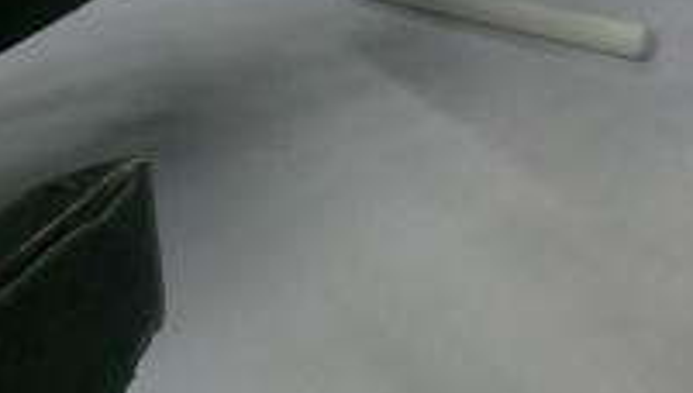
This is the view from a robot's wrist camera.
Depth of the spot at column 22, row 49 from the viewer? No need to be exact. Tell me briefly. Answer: 16 inches, roughly.
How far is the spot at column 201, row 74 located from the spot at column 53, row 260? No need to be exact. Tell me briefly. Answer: About 11 inches, straight-line.
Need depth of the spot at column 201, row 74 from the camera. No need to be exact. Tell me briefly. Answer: About 13 inches from the camera.
